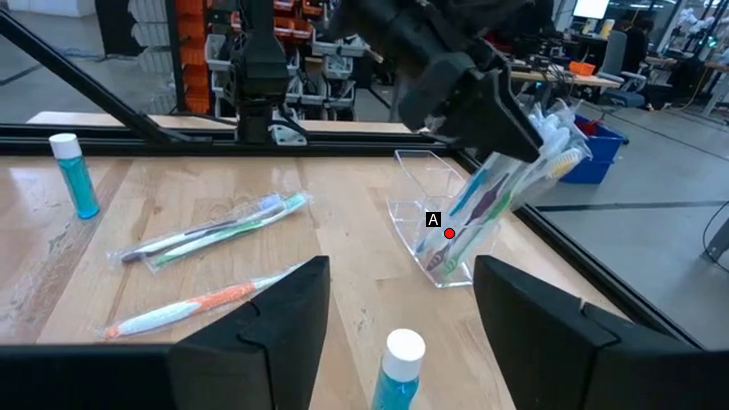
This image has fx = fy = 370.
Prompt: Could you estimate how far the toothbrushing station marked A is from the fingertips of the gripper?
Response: around 11.0 inches

